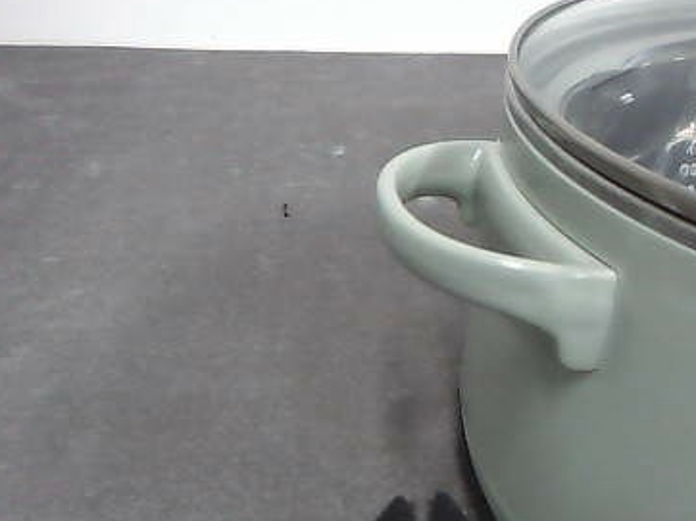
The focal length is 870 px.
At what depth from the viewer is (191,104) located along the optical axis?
62.7 centimetres

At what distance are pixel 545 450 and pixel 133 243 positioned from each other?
0.960 ft

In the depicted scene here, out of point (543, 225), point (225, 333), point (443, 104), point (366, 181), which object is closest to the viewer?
point (543, 225)

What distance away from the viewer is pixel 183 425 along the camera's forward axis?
32.9 centimetres

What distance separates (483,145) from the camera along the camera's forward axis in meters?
0.232

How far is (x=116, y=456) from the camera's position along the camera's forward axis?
314 millimetres

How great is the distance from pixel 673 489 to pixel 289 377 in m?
0.200

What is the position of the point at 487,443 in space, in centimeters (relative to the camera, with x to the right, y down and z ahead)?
(4.0, 5.3, 24.8)

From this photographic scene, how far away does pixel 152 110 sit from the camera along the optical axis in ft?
2.018

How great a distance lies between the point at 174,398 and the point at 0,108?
35.4cm

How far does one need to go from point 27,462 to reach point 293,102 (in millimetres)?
375

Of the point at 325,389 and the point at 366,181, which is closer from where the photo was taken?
the point at 325,389

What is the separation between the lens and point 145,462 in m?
0.312

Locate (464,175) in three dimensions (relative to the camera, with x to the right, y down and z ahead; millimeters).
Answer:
(31, -22, 230)

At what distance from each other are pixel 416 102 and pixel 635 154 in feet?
1.130

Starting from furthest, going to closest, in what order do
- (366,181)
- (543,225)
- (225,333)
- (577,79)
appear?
(366,181)
(225,333)
(577,79)
(543,225)

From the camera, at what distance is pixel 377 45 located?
28.88 inches

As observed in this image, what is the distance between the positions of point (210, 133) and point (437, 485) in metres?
0.346

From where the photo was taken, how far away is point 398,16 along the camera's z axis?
72.2cm

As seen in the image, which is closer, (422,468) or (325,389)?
(422,468)

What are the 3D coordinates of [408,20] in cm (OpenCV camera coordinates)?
(5.0, -19.5, 72.3)

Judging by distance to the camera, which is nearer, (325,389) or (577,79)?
(577,79)

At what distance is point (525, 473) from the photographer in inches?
8.73
